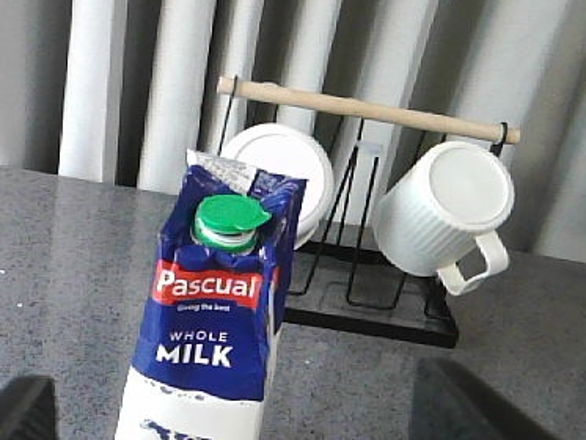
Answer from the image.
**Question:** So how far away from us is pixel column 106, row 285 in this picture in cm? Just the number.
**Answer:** 63.4

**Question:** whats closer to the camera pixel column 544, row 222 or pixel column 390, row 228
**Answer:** pixel column 390, row 228

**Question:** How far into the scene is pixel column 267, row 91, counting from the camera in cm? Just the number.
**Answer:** 61.1

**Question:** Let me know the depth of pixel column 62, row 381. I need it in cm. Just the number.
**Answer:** 51.8

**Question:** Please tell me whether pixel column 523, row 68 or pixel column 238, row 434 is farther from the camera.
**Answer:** pixel column 523, row 68

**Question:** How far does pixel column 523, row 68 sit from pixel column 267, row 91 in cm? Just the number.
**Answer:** 28.6

